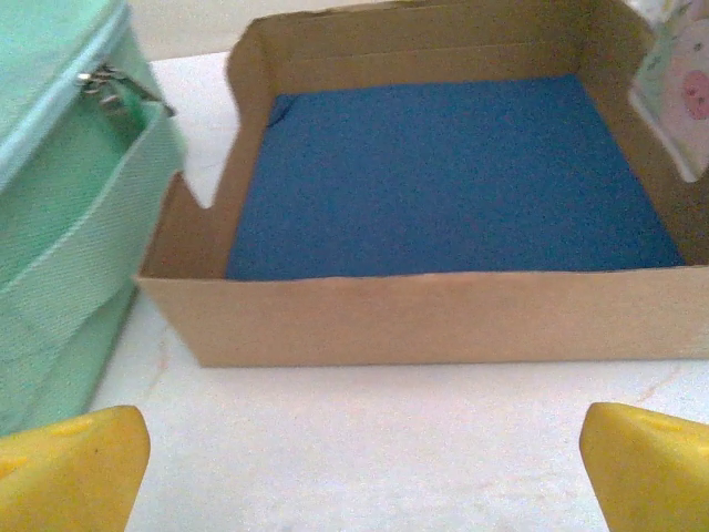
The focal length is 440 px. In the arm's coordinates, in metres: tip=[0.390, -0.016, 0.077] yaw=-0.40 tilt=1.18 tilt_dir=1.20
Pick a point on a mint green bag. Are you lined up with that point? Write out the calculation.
Mint green bag: at (67, 222)
Spot straight below the gripper: (377, 503)
Offset right in the picture ≈ -0.107 m
Offset up in the picture ≈ 0.079 m
Picture right, in the arm's axes = (cos(yaw), sin(yaw)) = (cos(-0.40), sin(-0.40)) = (0.921, -0.389)
Picture up, in the arm's axes = (-sin(yaw), cos(yaw)) = (0.389, 0.921)
Move = offset right * picture right + offset up * picture up = -0.107 * (0.921, -0.389) + 0.079 * (0.389, 0.921) = (-0.068, 0.114) m
Goal = tip + move = (0.390, -0.016) + (-0.068, 0.114) = (0.322, 0.098) m
Length of the move = sqrt((-0.068)^2 + 0.114^2) = 0.133 m
Lined up (within 0.02 m)? 0.133 >= 0.02, so no
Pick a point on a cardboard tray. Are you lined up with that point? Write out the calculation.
Cardboard tray: at (421, 316)
Spot straight below the gripper: (377, 503)
Offset right in the picture ≈ 0.017 m
Offset up in the picture ≈ 0.044 m
Picture right, in the arm's axes = (cos(yaw), sin(yaw)) = (cos(-0.40), sin(-0.40)) = (0.921, -0.389)
Picture up, in the arm's axes = (-sin(yaw), cos(yaw)) = (0.389, 0.921)
Move = offset right * picture right + offset up * picture up = 0.017 * (0.921, -0.389) + 0.044 * (0.389, 0.921) = (0.033, 0.034) m
Goal = tip + move = (0.390, -0.016) + (0.033, 0.034) = (0.423, 0.018) m
Length of the move = sqrt(0.033^2 + 0.034^2) = 0.047 m
Lined up (within 0.02 m)? 0.047 >= 0.02, so no
